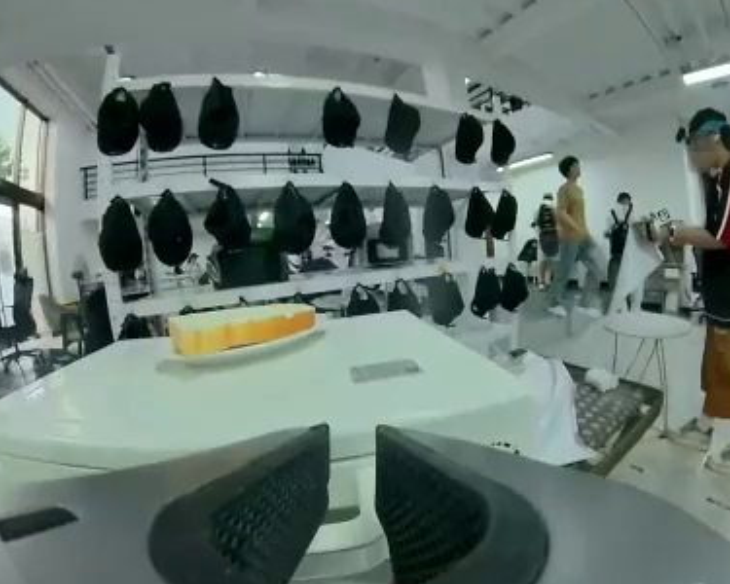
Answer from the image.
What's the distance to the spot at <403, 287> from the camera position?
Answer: The spot at <403, 287> sits about 1.30m away.
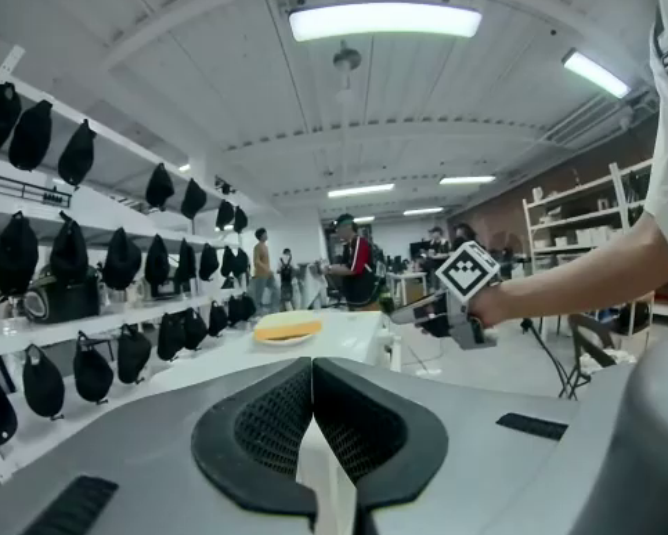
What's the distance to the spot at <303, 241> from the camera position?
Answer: The spot at <303, 241> sits about 4.99m away.
